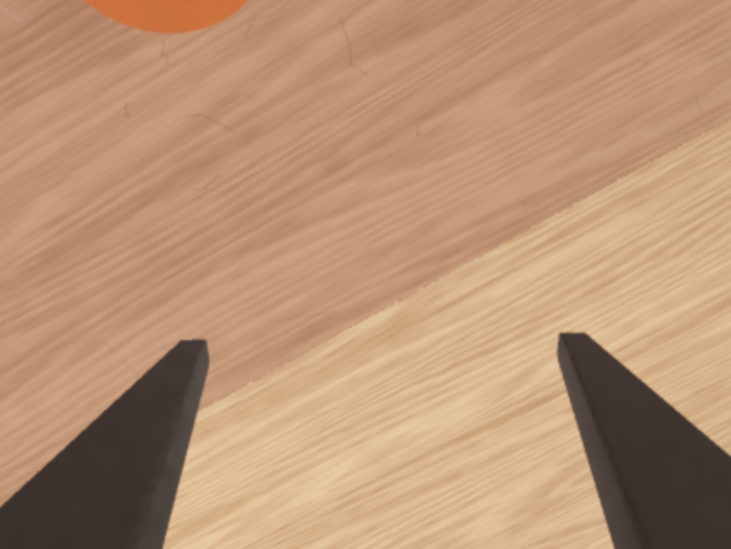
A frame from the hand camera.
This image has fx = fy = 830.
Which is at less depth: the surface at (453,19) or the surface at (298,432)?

the surface at (453,19)

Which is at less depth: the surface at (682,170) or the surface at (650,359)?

the surface at (682,170)

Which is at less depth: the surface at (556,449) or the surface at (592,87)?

the surface at (592,87)

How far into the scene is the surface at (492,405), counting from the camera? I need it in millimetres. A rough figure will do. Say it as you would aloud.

one thousand two hundred six millimetres

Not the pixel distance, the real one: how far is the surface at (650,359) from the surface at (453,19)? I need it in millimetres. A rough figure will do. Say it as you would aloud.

one thousand sixty millimetres

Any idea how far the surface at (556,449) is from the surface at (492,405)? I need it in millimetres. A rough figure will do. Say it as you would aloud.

one hundred fifty-seven millimetres

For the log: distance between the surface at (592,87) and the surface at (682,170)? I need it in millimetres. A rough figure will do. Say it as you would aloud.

eight hundred thirty-five millimetres

